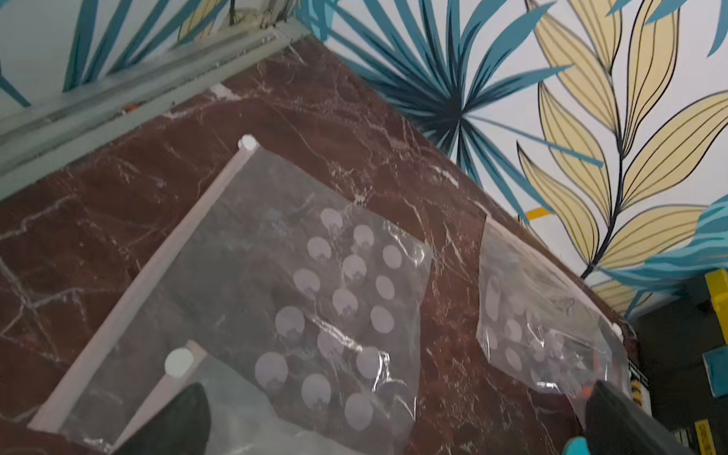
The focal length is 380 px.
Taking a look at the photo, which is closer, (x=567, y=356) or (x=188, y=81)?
(x=188, y=81)

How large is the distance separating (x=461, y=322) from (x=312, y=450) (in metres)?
0.209

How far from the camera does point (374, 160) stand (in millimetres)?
493

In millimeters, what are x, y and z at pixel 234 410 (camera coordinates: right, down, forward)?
(-87, 115, 288)

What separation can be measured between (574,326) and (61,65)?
632mm

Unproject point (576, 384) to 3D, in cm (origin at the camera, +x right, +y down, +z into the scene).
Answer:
(26.3, 17.7, 47.2)

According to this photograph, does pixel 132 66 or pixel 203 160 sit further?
pixel 132 66

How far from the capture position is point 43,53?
0.325 m

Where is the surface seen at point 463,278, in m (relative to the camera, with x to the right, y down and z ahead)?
(0.125, 0.057, 0.476)

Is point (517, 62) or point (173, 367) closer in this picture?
point (173, 367)

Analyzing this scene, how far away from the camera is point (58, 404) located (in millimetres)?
245

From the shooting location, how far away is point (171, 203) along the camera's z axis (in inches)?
13.07

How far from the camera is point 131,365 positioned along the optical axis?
0.270m

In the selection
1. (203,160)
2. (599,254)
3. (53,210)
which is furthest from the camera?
(599,254)

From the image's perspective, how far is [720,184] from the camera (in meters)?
0.498

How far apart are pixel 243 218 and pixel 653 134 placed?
542 millimetres

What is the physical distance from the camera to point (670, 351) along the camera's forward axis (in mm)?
556

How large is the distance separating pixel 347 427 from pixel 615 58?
507 mm

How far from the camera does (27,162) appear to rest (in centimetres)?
29.5

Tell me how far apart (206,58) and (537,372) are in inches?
20.35

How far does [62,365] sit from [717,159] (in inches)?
28.44

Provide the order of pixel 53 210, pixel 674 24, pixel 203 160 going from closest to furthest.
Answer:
pixel 53 210 → pixel 203 160 → pixel 674 24

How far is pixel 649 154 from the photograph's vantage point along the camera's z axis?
1.668ft
